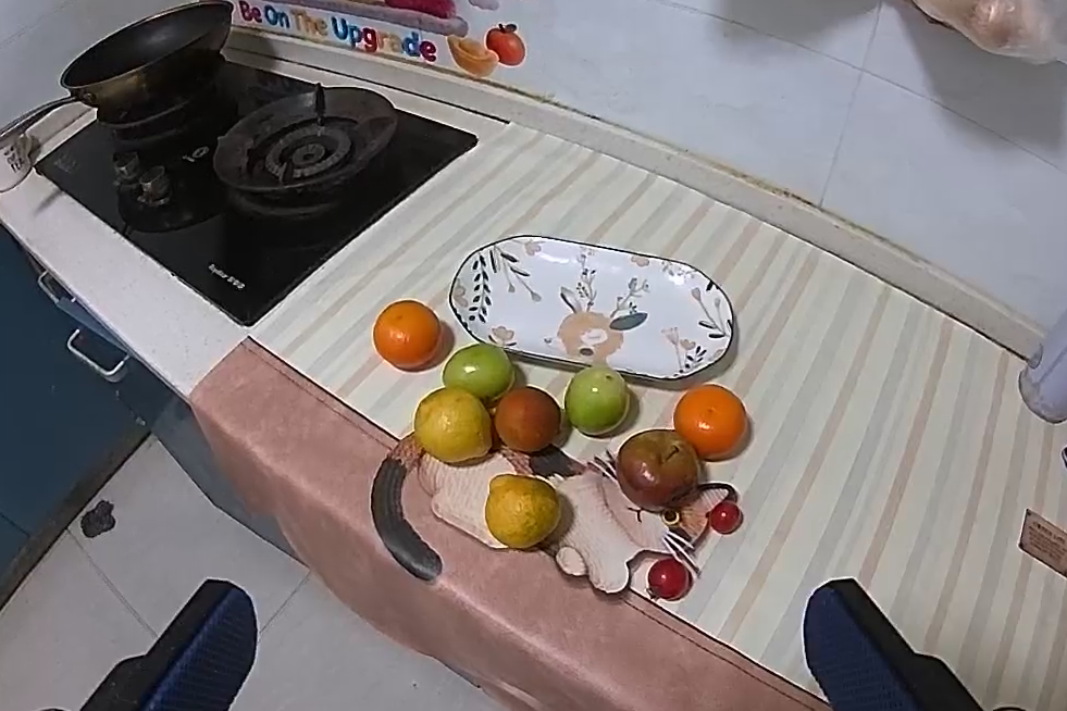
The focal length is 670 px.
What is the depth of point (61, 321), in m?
1.11
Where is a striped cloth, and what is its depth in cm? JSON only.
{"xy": [894, 462], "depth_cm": 56.7}
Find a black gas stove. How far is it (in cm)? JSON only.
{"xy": [248, 250], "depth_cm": 73.7}
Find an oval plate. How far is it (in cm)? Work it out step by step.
Location: (532, 295)
Edge pixels: (452, 281), (733, 333)
Size in the image = sqrt((733 - 452)^2 + (333 - 281)^2) = 286 px
Physical size: about 28.3 cm
Depth = focal length * physical size / size in the image = 670 * 28.3 / 286 = 66.3 cm
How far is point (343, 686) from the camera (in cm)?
117.3
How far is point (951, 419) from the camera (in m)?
0.59
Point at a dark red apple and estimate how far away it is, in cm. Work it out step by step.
Location: (659, 462)
Edge pixels: (623, 489), (691, 444)
Size in the image = sqrt((691 - 623)^2 + (489 - 444)^2) = 82 px
Physical size: about 6.5 cm
Depth = focal length * physical size / size in the image = 670 * 6.5 / 82 = 53.1 cm
